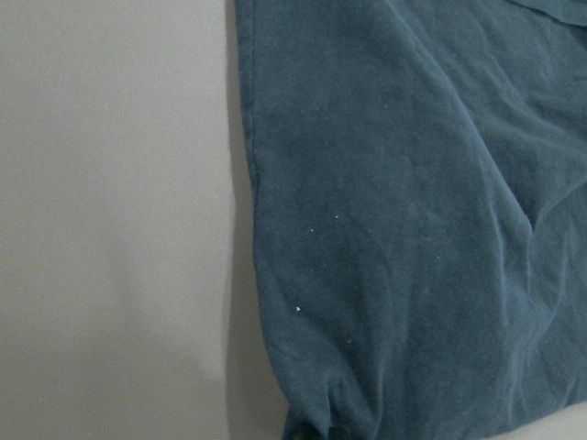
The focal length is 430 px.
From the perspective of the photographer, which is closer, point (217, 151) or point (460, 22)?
point (217, 151)

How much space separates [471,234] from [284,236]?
0.101 m

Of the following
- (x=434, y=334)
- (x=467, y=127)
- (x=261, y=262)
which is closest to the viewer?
(x=261, y=262)

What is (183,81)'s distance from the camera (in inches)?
7.11

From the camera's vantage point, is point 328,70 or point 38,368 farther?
point 328,70

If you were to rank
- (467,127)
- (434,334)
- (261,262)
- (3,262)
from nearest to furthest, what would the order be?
(3,262), (261,262), (434,334), (467,127)

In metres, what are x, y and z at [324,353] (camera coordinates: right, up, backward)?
(0.013, -0.056, -0.182)

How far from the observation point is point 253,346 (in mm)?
176

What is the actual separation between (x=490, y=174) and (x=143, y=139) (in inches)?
6.88

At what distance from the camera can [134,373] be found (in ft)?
0.518

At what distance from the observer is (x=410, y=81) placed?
21.6 centimetres

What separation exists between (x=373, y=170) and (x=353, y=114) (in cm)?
2.9

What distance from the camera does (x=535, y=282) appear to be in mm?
243

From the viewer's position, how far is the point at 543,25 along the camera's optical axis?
0.279 meters

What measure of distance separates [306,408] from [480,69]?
20.8 cm

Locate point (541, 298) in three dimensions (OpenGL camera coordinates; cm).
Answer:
(14.1, -4.3, -24.2)

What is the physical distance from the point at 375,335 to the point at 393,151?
8.8 centimetres

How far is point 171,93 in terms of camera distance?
17.8 cm

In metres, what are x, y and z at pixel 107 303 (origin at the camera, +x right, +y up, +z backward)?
(-0.069, -0.030, -0.158)

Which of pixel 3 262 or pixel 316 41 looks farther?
pixel 316 41

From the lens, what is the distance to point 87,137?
0.162 m

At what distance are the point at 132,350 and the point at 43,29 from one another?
0.126 metres

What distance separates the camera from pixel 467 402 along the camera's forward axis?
8.11 inches
